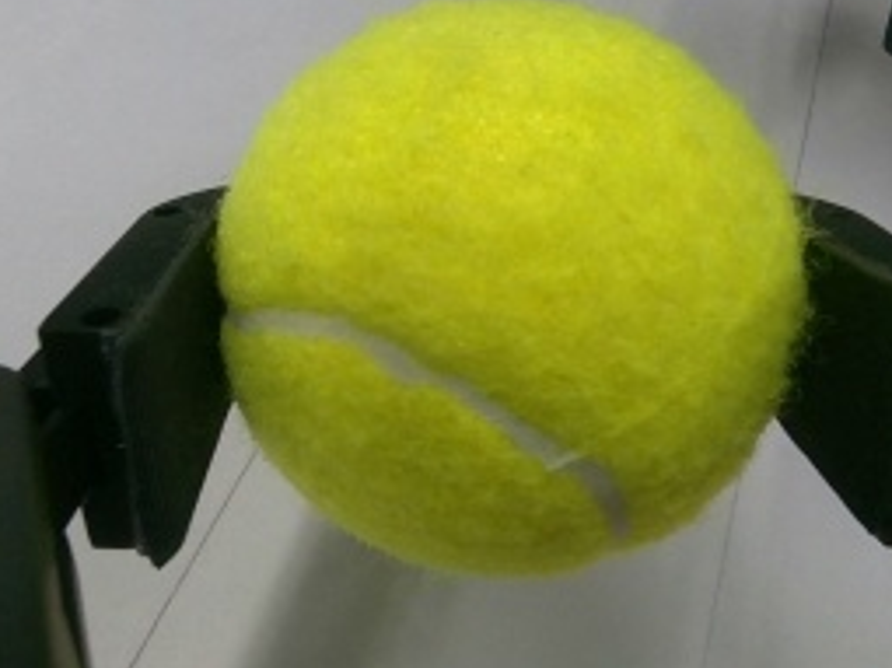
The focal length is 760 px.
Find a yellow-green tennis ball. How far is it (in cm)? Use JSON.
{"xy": [512, 278], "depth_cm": 5.5}
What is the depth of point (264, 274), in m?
0.063
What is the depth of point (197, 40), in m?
0.207
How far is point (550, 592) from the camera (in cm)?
14.0
